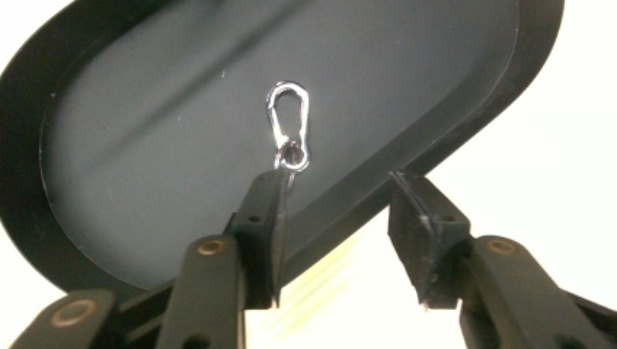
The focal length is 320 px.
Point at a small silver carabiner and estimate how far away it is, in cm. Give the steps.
Location: (284, 86)
Edge pixels: (288, 82), (288, 169)
Size in pixels = 169 - 82 = 87 px
True size ≈ 4.7 cm
Depth = focal length × true size / size in pixels = 320 × 4.7 / 87 = 17.3 cm
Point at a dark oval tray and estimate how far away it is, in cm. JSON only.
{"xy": [137, 80], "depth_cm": 16.2}
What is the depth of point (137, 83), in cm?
16.2
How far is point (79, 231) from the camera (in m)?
0.161
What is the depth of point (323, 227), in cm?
17.7
